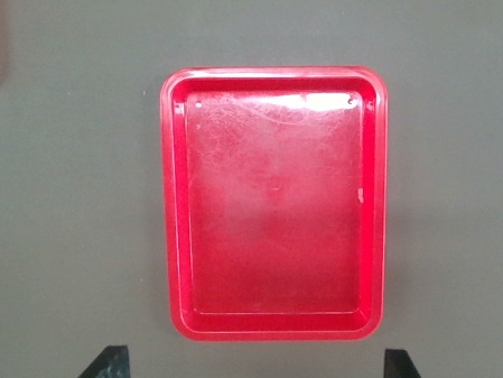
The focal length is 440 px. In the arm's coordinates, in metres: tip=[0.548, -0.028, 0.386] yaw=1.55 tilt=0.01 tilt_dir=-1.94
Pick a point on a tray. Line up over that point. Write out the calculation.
Tray: pixel (273, 204)
Where the gripper would land: (281, 212)
Offset right in the image: about -0.008 m
Offset up in the image: about 0.010 m
Image right, in the arm's axes = (cos(yaw), sin(yaw)) = (cos(1.55), sin(1.55)) = (0.021, 1.000)
Image up, in the arm's axes = (-sin(yaw), cos(yaw)) = (-1.000, 0.021)
Move = offset right * image right + offset up * image up = -0.008 * (0.021, 1.000) + 0.010 * (-1.000, 0.021) = (-0.010, -0.008) m
New position = tip + move = (0.548, -0.028) + (-0.010, -0.008) = (0.538, -0.036) m
Distance to move = sqrt((-0.010)^2 + (-0.008)^2) = 0.013 m
Lined up to begin with (within 0.02 m)? 0.013 < 0.02, so yes
